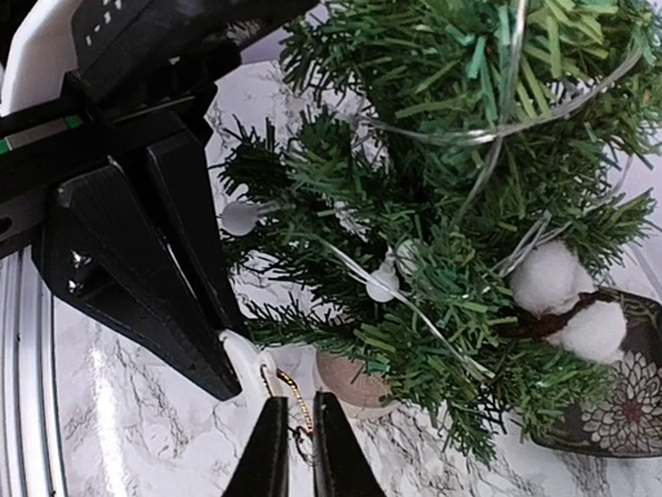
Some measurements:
[request] Check the distance from my fingertips to the white ornament @ (546,279).
A. 14.3 cm
B. 7.2 cm
[reply] A. 14.3 cm
